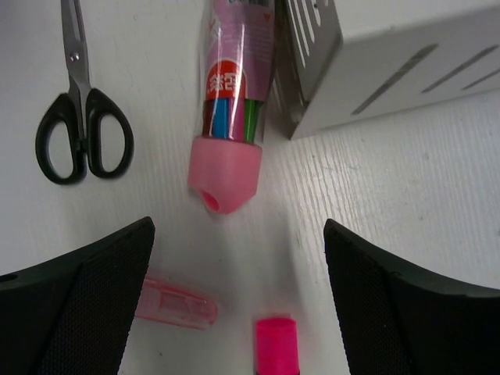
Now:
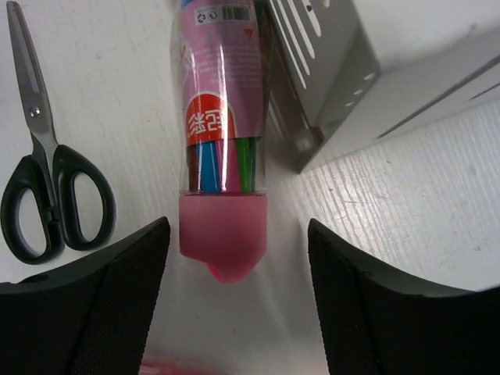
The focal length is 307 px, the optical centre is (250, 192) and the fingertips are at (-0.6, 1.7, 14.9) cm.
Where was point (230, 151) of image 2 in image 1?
[239, 107]
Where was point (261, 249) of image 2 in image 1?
[252, 190]
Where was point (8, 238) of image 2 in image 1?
[40, 159]
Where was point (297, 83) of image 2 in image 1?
[298, 63]
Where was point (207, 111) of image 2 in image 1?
[226, 73]
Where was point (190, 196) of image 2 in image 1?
[202, 138]
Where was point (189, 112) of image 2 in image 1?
[211, 73]
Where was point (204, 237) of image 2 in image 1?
[209, 172]
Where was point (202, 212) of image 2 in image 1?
[210, 152]
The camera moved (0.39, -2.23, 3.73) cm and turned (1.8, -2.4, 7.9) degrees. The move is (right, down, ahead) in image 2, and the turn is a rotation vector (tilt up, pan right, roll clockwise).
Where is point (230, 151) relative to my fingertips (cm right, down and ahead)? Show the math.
Match in image 1: (239, 107)
Lens distortion: small
Without the rotation = (239, 107) rotated by (-1.8, 2.4, -7.9) degrees = (241, 119)
Parallax in y = 119 - 151 = -32 px
Pixels from centre = 119 - 192 = -73 px
Depth = (focal length * move down - pixels from centre * move ahead) / parallax = (307 * (-2.23) - (-73) * 3.73) / (-32) = (-684.61 - (-272.29)) / (-32) = -412.32 / (-32) = 12.9 cm
Right of the camera = (x - centre x) * depth / focal length = (230 - 250) * 12.9 / 307 = -0.8 cm
Down from the camera = (y - centre y) * depth / focal length = (151 - 192) * 12.9 / 307 = -1.7 cm
From the fingertips = (right, down, depth) - fingertips = (-0.8, -1.7, 12.9) - (-0.6, 1.7, 14.9) = (-0.2, -3.4, -2.0) cm
Would the fingertips close on that exact spot? no
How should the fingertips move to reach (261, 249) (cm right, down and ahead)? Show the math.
Match in image 1: (252, 190)
Lens distortion: small
Without the rotation = (252, 190) rotated by (-1.8, 2.4, -7.9) degrees = (265, 198)
Parallax in y = 198 - 249 = -51 px
Pixels from centre = 198 - 192 = 6 px
Depth = (focal length * move down - pixels from centre * move ahead) / parallax = (307 * (-2.23) - 6 * 3.73) / (-51) = (-684.61 - 22.38) / (-51) = -706.99 / (-51) = 13.9 cm
Right of the camera = (x - centre x) * depth / focal length = (261 - 250) * 13.9 / 307 = 0.5 cm
Down from the camera = (y - centre y) * depth / focal length = (249 - 192) * 13.9 / 307 = 2.6 cm
From the fingertips = (right, down, depth) - fingertips = (0.5, 2.6, 13.9) - (-0.6, 1.7, 14.9) = (1.1, 0.9, -1.0) cm
Would the fingertips close on that exact spot? yes
